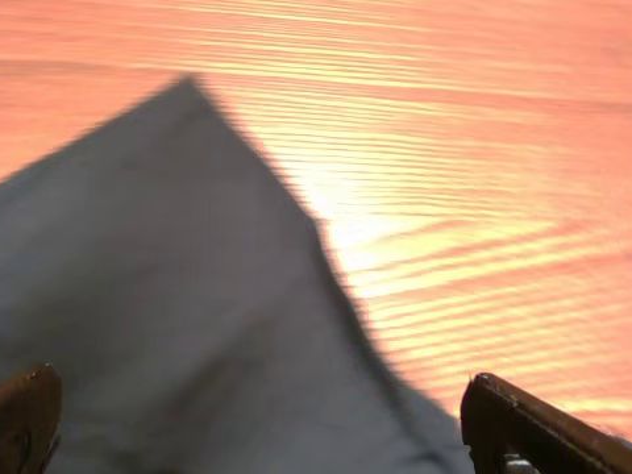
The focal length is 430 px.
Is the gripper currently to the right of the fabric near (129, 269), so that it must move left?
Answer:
yes
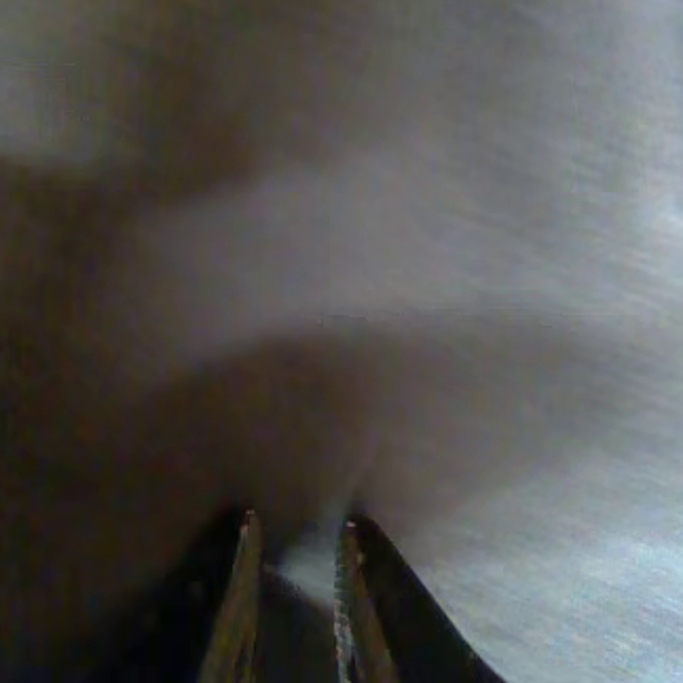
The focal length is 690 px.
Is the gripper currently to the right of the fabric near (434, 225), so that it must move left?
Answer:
no
